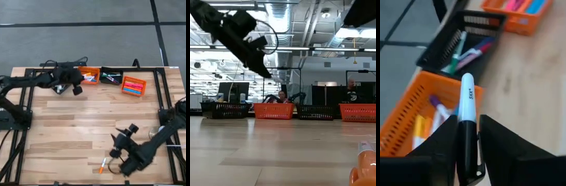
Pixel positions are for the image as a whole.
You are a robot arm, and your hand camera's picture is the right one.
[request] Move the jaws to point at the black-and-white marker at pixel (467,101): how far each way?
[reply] left 2mm, up 15mm
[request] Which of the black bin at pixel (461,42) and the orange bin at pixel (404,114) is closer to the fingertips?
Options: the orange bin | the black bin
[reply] the orange bin
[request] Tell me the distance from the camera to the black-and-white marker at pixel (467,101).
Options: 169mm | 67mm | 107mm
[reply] 107mm
